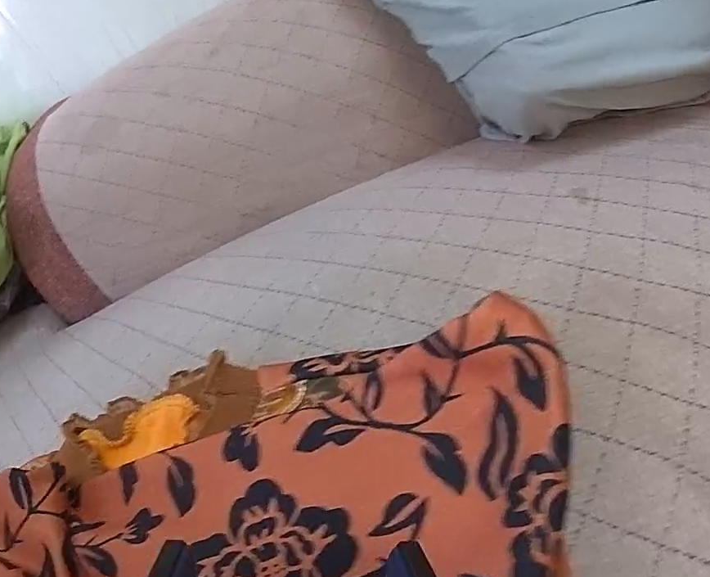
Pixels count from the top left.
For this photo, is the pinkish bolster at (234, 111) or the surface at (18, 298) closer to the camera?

The pinkish bolster at (234, 111)

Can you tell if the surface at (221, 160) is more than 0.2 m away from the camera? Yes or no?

Yes

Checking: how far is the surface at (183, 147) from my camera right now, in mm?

Roughly 444 mm

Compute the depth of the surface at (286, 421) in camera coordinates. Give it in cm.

Roughly 21.9 cm

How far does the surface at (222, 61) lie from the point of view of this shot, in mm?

Roughly 435 mm

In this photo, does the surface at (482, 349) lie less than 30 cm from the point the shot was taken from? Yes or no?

Yes

